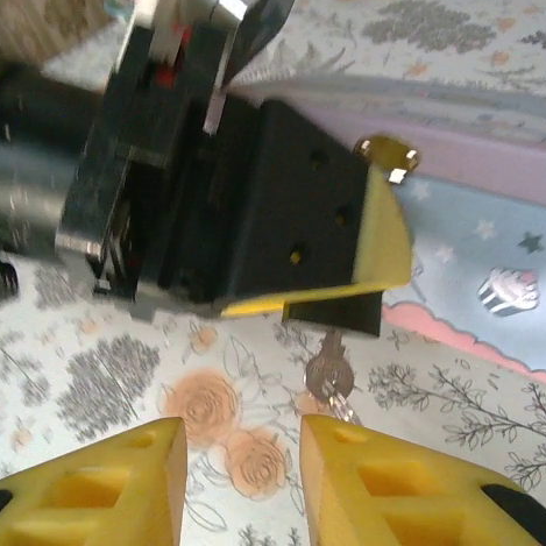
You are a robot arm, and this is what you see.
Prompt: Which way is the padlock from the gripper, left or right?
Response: right

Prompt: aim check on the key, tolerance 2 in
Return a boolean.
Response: false

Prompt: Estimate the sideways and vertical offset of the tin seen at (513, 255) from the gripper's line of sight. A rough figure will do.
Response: right by 3 in and up by 1 in

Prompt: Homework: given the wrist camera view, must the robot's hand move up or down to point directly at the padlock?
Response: up

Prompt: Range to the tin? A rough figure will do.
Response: 6 in

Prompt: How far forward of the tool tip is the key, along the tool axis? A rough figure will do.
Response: 4 in

